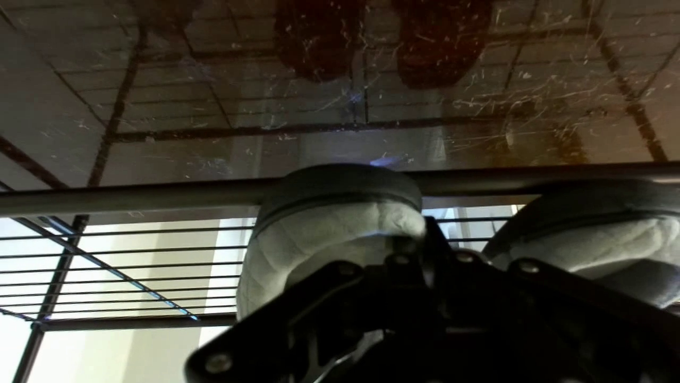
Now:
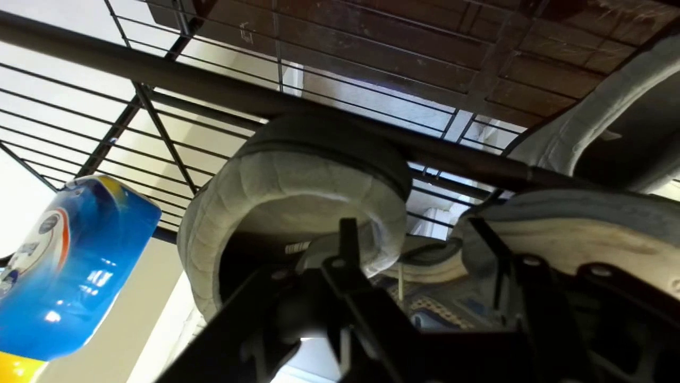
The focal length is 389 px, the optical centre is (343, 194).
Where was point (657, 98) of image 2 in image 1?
hidden
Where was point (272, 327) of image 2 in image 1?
on the gripper
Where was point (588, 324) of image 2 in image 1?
on the gripper
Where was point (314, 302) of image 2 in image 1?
on the gripper
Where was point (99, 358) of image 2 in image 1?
out of view
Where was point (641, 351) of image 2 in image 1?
on the gripper
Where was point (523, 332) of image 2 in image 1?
on the gripper
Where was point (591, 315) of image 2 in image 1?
on the gripper
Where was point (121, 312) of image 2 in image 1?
out of view
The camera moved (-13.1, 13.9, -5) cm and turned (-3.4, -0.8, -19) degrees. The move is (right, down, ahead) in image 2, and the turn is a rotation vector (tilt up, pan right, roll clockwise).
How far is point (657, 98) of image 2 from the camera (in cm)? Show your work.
In image 1: hidden, so can't triangulate
Depth ≈ 28.2 cm
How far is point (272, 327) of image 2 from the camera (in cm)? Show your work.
In image 1: it moves with the camera, so can't triangulate
Depth ≈ 10.7 cm
